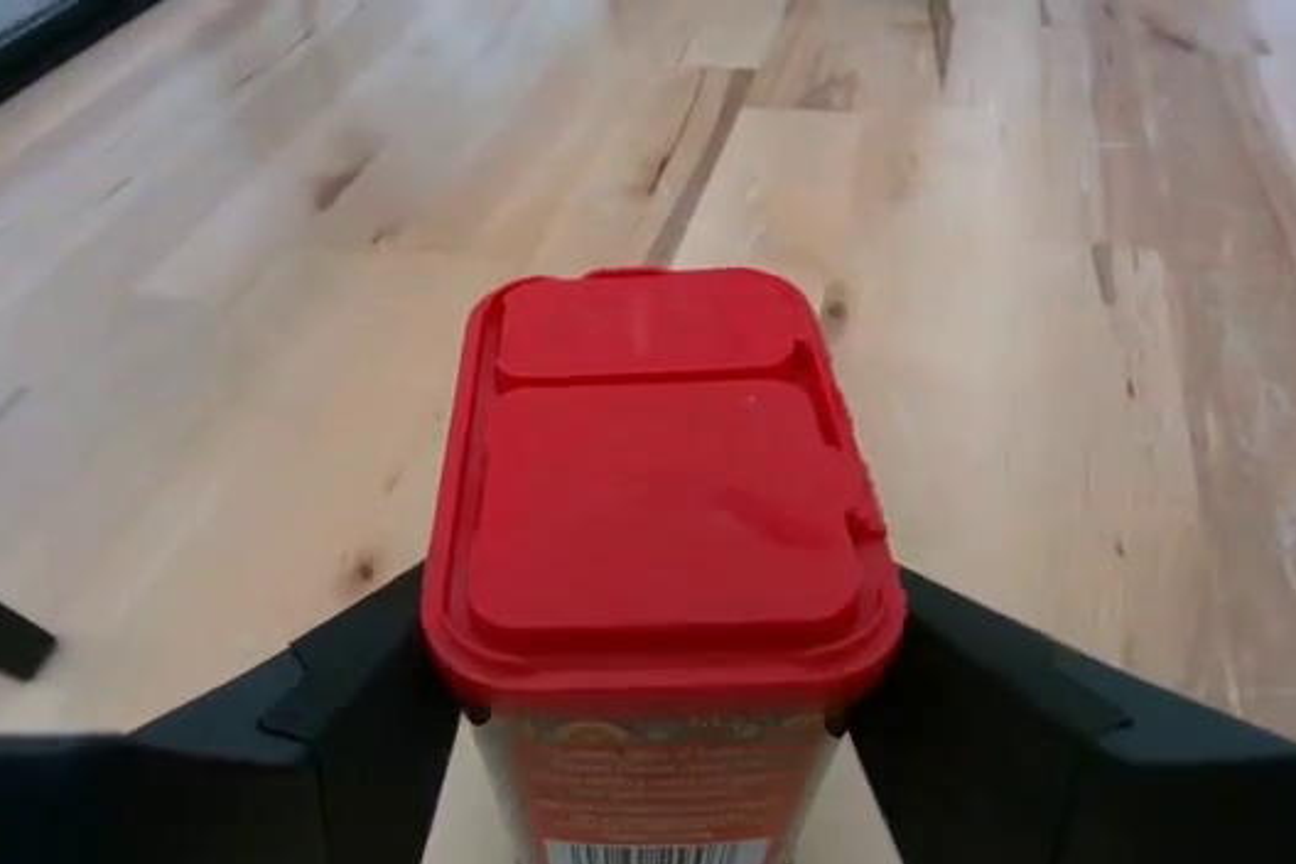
how wide the red lid is (millimeters)? A rough figure will do.
45 millimetres
How far does the red lid lie from the point of view of this shot (millimeters)? A rough figure will do.
82 millimetres
